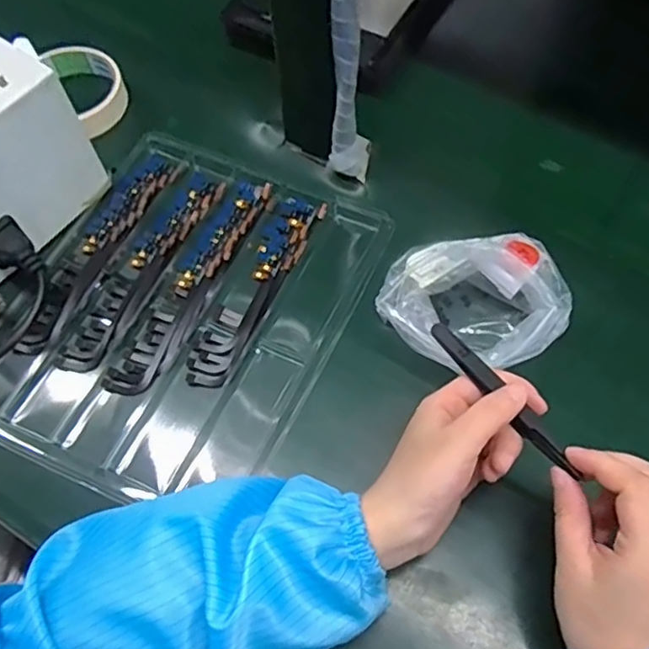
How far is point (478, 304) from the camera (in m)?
0.391
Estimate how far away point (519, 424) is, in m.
0.334
